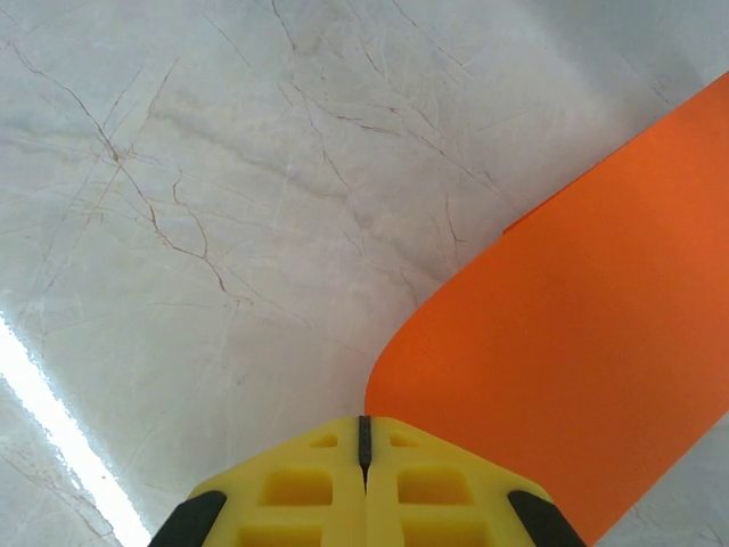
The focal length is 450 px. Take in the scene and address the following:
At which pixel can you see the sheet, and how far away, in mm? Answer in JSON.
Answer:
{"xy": [570, 342], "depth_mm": 127}

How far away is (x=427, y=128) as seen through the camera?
6.07 inches

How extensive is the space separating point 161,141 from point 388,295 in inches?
3.35

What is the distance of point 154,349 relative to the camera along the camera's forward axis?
0.13 metres

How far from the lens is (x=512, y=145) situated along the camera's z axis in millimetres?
159

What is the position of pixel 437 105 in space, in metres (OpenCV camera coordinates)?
(0.028, -0.059, 0.156)

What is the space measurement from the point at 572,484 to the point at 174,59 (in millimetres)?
174

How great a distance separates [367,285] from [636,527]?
0.12 metres

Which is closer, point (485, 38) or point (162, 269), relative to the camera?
point (162, 269)

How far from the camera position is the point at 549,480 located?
12.1cm

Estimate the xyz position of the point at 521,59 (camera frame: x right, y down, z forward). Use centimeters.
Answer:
(6.1, -8.0, 16.6)

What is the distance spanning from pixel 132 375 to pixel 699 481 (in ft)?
0.61

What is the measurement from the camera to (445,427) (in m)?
0.12

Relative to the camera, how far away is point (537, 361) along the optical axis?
124 mm

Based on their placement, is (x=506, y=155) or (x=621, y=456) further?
(x=506, y=155)

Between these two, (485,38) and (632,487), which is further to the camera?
(485,38)

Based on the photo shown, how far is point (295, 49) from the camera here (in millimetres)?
150

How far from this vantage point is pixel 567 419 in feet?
0.41
